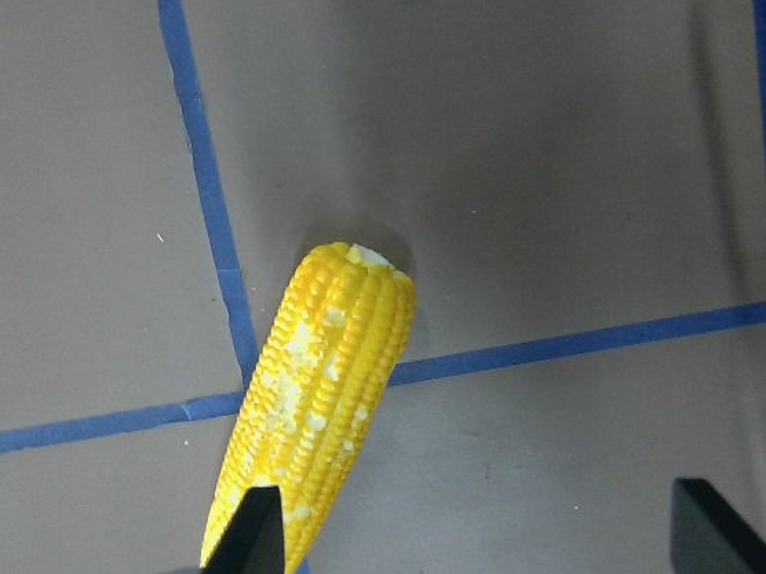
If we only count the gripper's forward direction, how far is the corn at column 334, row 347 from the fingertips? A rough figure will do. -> 7cm
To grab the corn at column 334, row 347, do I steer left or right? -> left
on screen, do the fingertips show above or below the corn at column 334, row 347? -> below
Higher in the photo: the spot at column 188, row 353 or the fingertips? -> the spot at column 188, row 353
